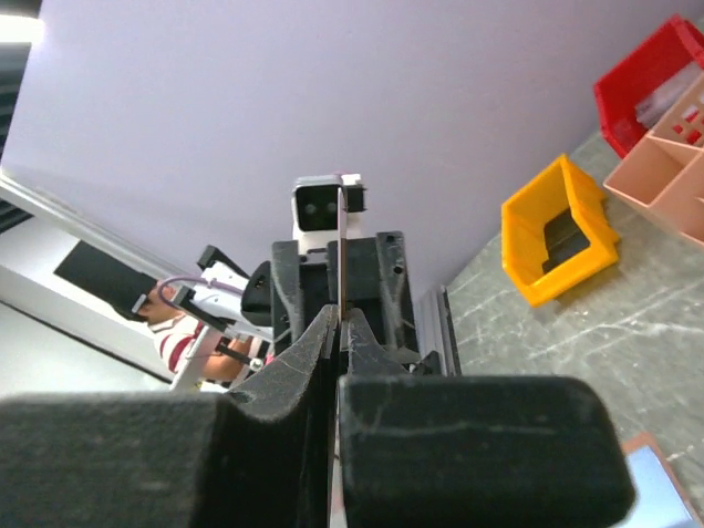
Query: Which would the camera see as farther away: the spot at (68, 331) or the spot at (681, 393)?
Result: spot at (68, 331)
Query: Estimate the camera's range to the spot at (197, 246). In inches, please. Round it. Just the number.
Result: 37
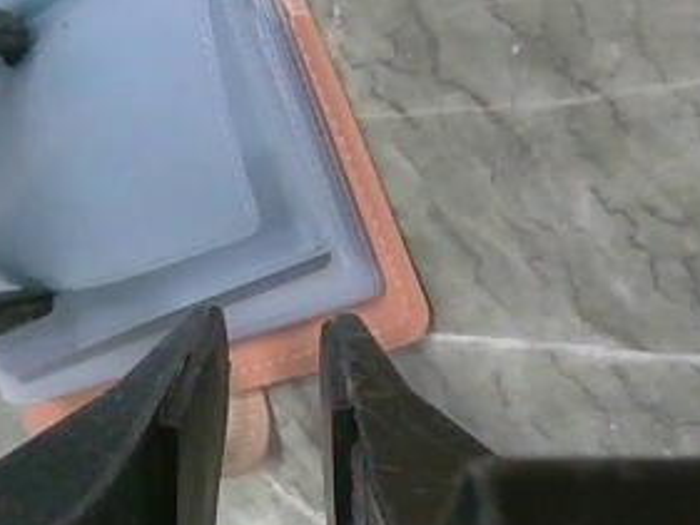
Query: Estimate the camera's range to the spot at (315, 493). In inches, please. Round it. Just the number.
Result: 8
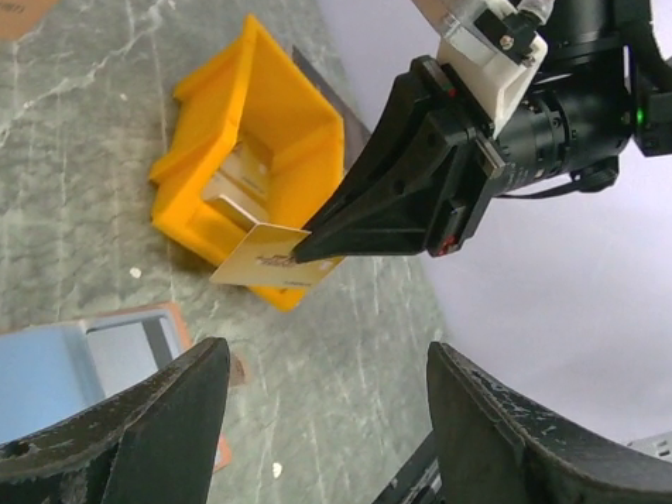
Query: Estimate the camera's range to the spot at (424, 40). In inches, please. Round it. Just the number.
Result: 30
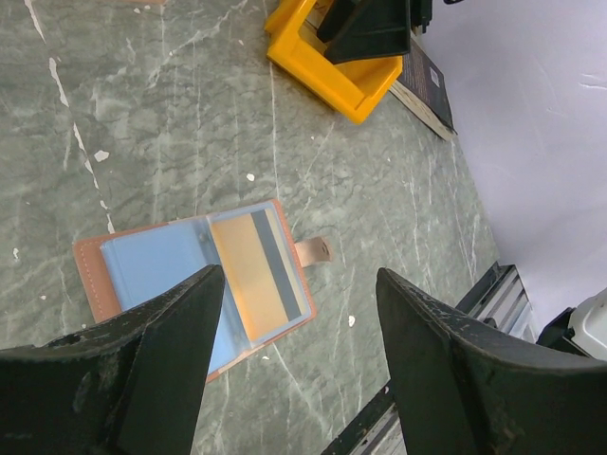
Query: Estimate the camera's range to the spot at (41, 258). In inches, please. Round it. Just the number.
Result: 8
